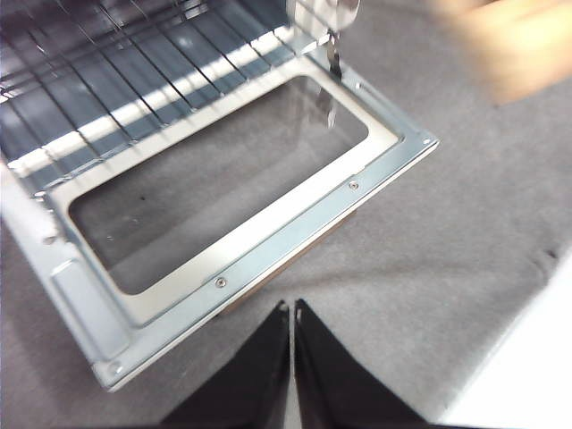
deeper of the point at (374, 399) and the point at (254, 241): point at (254, 241)
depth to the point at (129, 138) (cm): 31
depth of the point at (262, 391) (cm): 7
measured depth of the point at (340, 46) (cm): 44
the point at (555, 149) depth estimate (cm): 39
